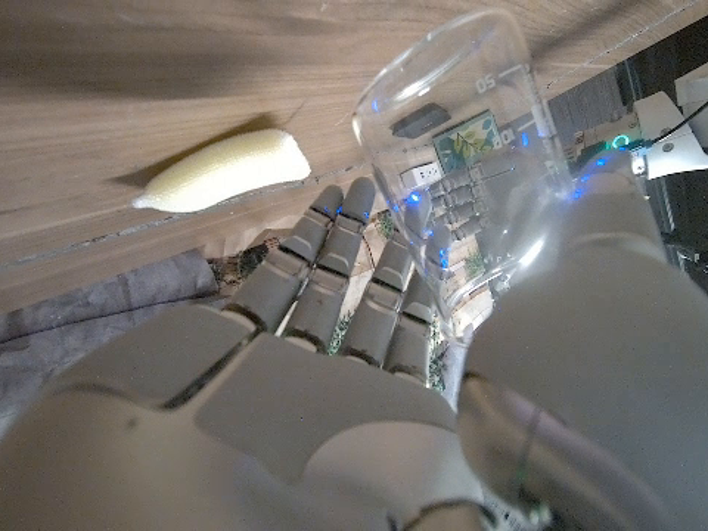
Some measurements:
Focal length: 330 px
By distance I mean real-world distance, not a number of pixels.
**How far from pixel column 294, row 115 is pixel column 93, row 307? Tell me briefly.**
About 46.9 centimeters, straight-line.

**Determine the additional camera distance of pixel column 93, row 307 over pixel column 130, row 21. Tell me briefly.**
Estimated 40.4 centimeters.

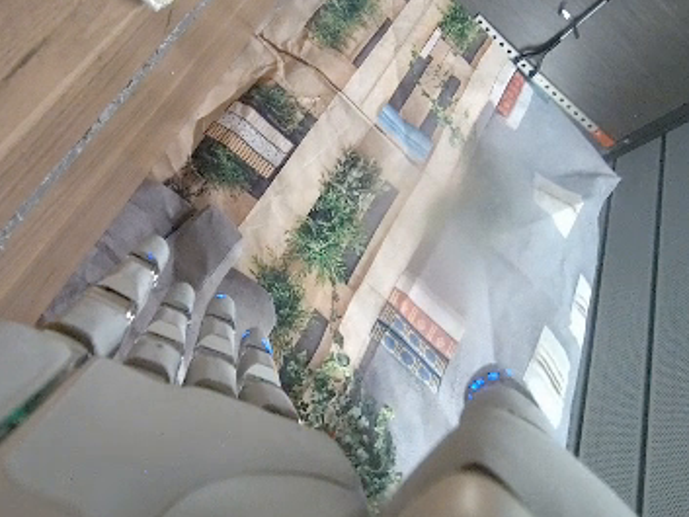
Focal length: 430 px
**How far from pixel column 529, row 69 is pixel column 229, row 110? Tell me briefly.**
About 191.9 centimeters, straight-line.

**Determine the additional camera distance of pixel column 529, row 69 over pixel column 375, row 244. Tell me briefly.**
Estimated 148.1 centimeters.

